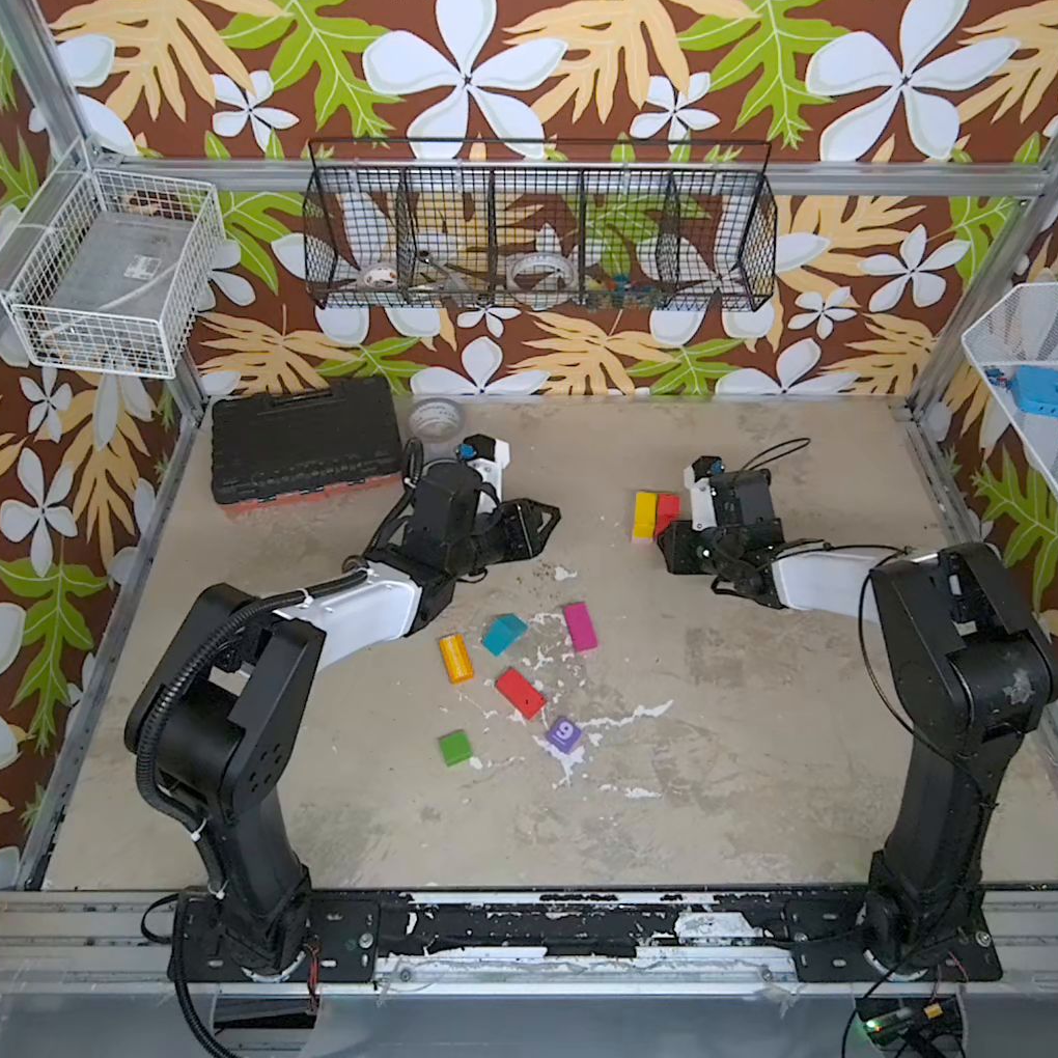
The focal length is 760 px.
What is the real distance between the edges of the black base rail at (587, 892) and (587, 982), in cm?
7.8
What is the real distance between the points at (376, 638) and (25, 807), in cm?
52.9
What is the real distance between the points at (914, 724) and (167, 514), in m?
0.988
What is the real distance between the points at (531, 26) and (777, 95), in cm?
29.8
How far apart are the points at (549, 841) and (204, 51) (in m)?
0.951
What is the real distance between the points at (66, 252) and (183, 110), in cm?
21.5
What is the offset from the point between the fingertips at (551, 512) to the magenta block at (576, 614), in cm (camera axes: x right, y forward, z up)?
3.5, 6.8, -13.6
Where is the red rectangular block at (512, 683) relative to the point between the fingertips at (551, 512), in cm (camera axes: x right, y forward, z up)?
-4.7, 1.4, -21.1
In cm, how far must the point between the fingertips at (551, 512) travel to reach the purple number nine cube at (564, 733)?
25.7
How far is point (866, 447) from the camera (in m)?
1.200
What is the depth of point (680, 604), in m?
0.997
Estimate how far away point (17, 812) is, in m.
0.836
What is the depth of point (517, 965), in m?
0.743
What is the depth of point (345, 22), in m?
0.819
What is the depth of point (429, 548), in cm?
74.5
